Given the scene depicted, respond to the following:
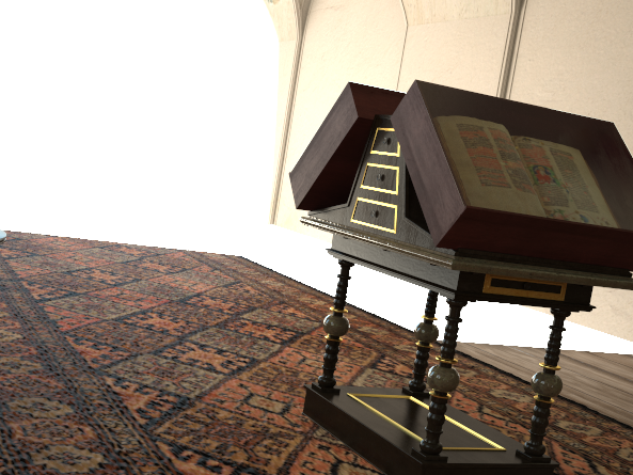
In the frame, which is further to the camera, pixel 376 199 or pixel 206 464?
pixel 376 199

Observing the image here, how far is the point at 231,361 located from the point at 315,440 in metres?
1.72

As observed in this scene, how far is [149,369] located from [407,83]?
37.7ft

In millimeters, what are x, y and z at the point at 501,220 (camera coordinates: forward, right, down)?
(4125, 804, -74)

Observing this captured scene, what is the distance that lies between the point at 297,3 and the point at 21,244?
11.5m

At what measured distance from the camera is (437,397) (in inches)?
177

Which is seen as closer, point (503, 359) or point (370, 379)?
point (370, 379)

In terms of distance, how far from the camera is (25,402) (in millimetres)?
4972

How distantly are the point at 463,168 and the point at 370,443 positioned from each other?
1.59 meters

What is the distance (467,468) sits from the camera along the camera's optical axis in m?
4.56

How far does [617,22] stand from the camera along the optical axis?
12.3 metres

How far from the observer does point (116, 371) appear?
5.91 meters

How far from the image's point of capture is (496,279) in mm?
4470

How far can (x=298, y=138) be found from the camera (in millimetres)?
20821

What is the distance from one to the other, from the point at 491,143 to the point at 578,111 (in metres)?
8.85

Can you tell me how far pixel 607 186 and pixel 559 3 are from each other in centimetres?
948

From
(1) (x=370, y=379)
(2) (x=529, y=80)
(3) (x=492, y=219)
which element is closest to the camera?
(3) (x=492, y=219)

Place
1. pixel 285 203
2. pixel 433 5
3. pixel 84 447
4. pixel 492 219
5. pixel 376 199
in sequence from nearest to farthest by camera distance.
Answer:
pixel 492 219, pixel 84 447, pixel 376 199, pixel 433 5, pixel 285 203

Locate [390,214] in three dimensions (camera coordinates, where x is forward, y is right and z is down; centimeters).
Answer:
(476, 37, -12)

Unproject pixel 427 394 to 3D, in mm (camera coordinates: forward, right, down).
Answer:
(5825, 686, 970)

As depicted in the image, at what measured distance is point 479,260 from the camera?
4256 mm

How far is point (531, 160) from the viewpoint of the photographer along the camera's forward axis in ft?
14.6

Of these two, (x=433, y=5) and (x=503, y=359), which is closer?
(x=503, y=359)
